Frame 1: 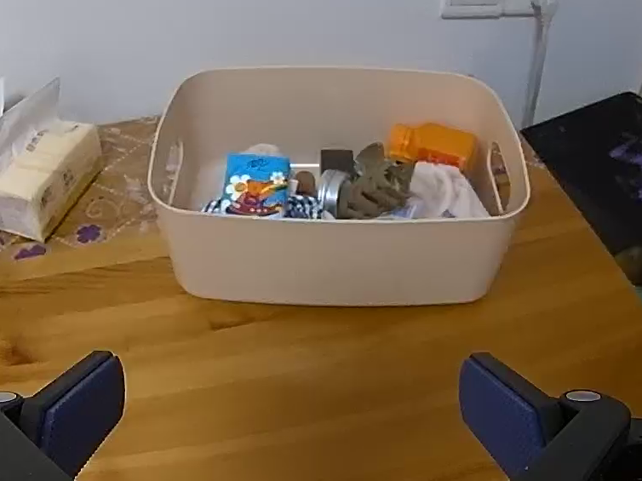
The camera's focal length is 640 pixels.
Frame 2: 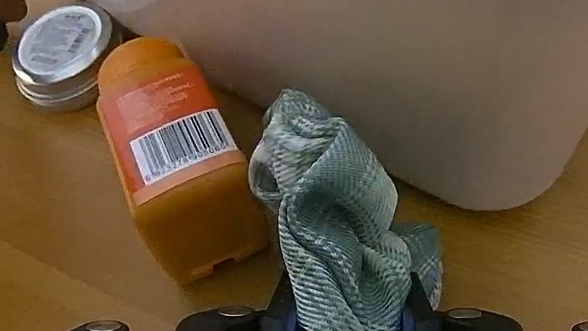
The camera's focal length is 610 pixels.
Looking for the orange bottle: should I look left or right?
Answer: left
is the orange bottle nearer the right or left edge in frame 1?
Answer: right
